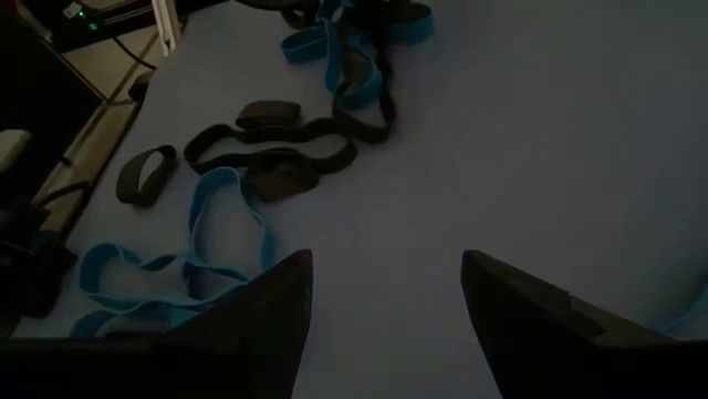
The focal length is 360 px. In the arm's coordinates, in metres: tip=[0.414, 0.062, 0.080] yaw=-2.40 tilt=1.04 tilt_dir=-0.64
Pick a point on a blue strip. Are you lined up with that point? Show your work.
Blue strip: pixel (175, 309)
Where the gripper would land if lowered vertically: (431, 342)
Error right in the picture ≈ -0.135 m
Error up in the picture ≈ 0.021 m
Picture right, in the arm's axes = (cos(yaw), sin(yaw)) = (cos(-2.40), sin(-2.40)) = (-0.737, -0.675)
Picture up, in the arm's axes = (-sin(yaw), cos(yaw)) = (0.675, -0.737)
Move = error right × picture right + error up × picture up = -0.135 × (-0.737, -0.675) + 0.021 × (0.675, -0.737) = (0.114, 0.076) m
New position = tip + move = (0.414, 0.062) + (0.114, 0.076) = (0.528, 0.138) m
Distance to move = √(0.114² + 0.076²) = 0.137 m
Lined up (within 0.02 m)? 0.137 ≥ 0.02, so no
